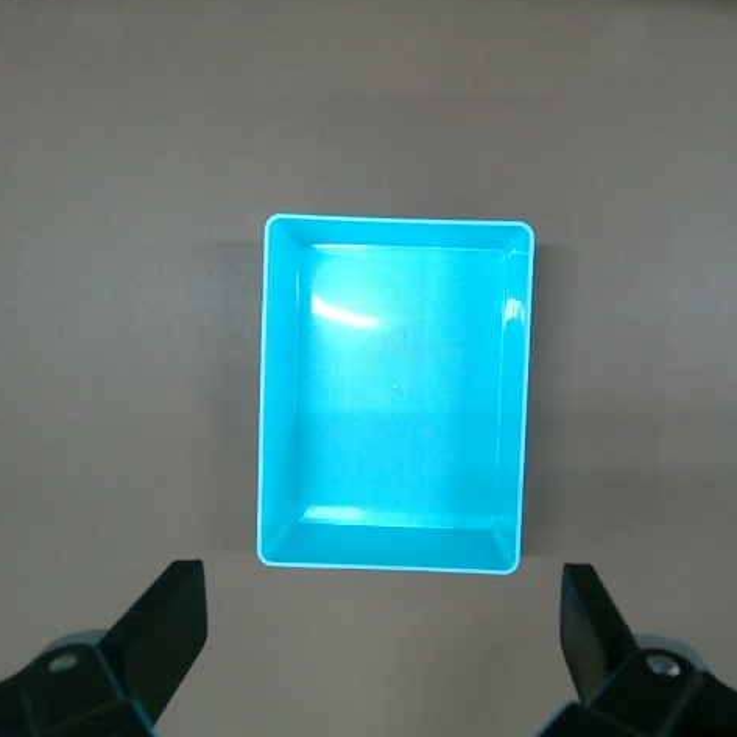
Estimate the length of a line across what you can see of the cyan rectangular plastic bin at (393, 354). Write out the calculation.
Actual size ≈ 24.6 cm
Opposite edges: (261, 390), (526, 398)
Size in the image = √((526 − 261)² + (398 − 390)²) = 265 px
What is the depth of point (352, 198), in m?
0.64
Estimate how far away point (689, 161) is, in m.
0.64
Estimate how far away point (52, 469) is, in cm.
64.8
